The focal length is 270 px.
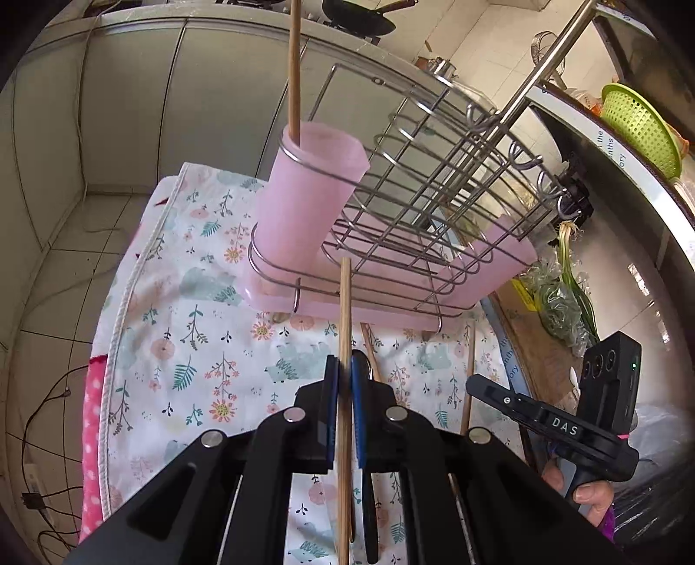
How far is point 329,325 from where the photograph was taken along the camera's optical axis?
277mm

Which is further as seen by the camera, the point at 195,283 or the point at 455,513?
the point at 195,283

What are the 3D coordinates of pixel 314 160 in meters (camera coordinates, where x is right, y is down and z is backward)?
(-0.017, -0.077, -0.137)

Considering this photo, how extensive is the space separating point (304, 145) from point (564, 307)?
55.2cm

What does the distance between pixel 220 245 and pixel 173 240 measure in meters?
0.056

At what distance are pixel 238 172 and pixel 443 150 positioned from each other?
2.688 ft

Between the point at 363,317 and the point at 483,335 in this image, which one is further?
the point at 483,335

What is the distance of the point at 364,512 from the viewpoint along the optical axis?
17.5 centimetres

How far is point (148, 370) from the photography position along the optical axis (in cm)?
16.7

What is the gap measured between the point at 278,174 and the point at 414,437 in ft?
0.521

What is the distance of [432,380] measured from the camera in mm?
292

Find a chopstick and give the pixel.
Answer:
(344, 313)

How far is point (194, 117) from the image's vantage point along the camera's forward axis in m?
0.627

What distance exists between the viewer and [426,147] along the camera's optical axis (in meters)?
0.915

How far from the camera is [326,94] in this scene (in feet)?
2.249

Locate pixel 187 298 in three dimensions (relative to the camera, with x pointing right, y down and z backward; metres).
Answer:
(-0.147, 0.003, -0.220)

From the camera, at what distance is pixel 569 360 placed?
16.73 inches

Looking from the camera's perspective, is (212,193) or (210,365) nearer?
(210,365)
